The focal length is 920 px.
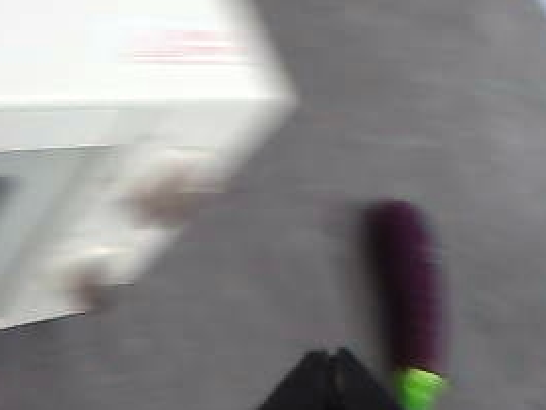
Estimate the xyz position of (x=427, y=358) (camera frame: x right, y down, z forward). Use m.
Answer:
(0.101, 0.100, 0.597)

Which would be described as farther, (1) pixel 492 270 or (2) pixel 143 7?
(1) pixel 492 270

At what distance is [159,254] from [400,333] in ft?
0.56

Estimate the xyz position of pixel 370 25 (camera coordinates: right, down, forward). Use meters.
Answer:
(0.091, -0.168, 0.854)

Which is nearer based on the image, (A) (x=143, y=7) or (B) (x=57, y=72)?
(B) (x=57, y=72)

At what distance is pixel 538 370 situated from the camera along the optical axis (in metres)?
0.69

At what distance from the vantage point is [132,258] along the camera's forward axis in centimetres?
44.3

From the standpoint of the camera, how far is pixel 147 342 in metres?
0.53

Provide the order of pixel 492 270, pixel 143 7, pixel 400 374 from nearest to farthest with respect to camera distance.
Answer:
pixel 143 7 < pixel 400 374 < pixel 492 270

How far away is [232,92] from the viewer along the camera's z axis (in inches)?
14.05

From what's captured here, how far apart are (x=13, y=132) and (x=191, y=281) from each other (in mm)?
269

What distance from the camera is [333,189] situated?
691mm

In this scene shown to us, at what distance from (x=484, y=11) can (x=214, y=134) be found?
70.6 cm

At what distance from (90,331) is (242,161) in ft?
0.63

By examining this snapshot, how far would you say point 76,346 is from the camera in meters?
0.50

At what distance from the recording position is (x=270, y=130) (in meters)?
0.69

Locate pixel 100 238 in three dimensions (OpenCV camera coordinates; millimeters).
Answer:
(-76, 15, 411)

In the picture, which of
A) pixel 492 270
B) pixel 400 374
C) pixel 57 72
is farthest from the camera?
pixel 492 270

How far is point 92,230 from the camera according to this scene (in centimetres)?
40.3

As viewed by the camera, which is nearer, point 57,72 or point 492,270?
point 57,72

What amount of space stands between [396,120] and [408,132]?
15 millimetres

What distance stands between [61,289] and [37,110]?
15.3 cm

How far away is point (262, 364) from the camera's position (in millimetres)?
561
